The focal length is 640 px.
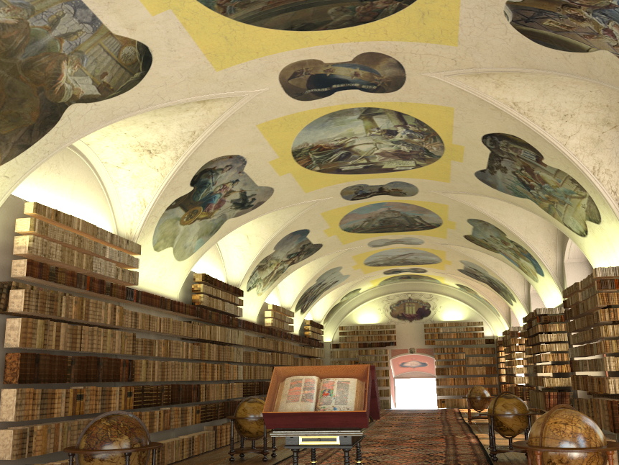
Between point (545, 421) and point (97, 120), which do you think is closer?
point (545, 421)

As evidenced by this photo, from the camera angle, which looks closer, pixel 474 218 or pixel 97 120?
pixel 97 120

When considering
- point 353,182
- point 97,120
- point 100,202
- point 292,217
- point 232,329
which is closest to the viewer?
point 97,120

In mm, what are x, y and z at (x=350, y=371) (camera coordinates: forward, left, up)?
(8015, -518, -1745)

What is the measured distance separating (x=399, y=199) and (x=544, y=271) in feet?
17.7

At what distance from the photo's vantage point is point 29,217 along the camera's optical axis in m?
11.6

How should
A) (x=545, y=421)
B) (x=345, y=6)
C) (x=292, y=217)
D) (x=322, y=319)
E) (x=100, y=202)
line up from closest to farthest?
(x=545, y=421) → (x=345, y=6) → (x=100, y=202) → (x=292, y=217) → (x=322, y=319)

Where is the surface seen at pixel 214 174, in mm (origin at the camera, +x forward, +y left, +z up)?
(15242, 2254, 1376)

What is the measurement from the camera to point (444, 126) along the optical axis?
14184 millimetres

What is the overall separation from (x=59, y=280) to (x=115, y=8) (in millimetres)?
4842

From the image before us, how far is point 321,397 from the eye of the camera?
7690 millimetres

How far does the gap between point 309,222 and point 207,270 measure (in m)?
3.87

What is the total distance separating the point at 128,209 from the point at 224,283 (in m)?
6.06

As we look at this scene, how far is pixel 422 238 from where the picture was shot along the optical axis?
26489mm

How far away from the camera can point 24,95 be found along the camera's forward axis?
31.4 ft

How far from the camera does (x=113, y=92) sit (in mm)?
10753

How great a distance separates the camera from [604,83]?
9.59 metres

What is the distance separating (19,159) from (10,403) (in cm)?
384

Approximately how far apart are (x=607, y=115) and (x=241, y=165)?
8.14 metres

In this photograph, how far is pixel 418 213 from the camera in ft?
73.5

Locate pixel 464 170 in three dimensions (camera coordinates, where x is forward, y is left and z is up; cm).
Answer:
(1669, -409, 164)

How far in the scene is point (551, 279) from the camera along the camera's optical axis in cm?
2057

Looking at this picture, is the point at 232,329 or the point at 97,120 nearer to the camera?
the point at 97,120
